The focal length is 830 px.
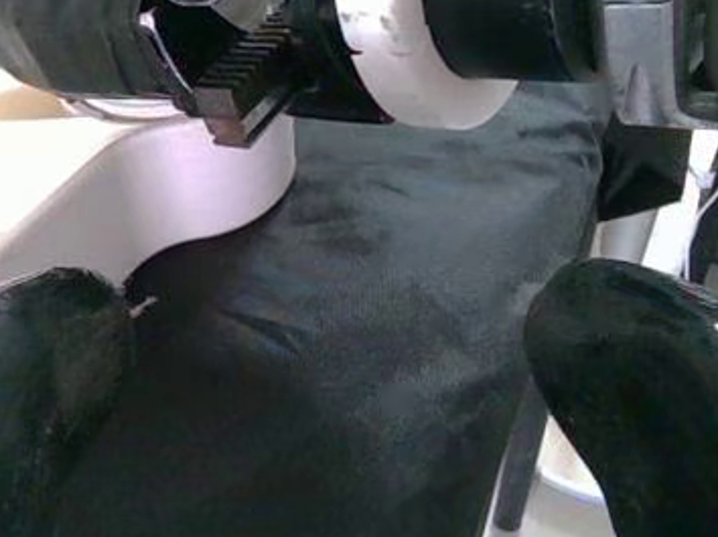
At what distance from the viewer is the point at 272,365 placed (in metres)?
0.199

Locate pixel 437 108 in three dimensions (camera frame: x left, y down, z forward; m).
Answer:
(-0.011, -0.024, 0.127)

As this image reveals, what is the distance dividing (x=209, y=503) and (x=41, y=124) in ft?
0.306

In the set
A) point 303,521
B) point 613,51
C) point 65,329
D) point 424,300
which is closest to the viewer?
point 65,329

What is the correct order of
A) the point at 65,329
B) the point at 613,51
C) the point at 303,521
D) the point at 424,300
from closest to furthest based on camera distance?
the point at 65,329 < the point at 613,51 < the point at 303,521 < the point at 424,300

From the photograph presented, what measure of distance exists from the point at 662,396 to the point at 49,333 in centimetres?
5.7

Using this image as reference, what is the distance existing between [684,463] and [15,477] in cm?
5.7

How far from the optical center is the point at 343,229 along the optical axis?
9.55 inches

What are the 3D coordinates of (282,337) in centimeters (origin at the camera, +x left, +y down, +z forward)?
(2.0, 1.7, 20.7)

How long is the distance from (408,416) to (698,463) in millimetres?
114

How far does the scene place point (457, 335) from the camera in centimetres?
20.7

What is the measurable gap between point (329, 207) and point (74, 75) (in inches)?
4.48

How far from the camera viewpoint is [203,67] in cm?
12.6

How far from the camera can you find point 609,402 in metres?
0.086

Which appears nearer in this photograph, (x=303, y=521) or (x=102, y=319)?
(x=102, y=319)

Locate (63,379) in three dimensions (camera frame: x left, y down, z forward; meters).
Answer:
(0.028, 0.011, 0.077)

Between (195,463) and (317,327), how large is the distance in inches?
1.94

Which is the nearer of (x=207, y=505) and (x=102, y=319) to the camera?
(x=102, y=319)

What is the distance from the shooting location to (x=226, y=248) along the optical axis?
23.5 centimetres

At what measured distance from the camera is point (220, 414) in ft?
0.613

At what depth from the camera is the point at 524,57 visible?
11.3 centimetres

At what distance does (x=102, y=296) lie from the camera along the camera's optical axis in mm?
92
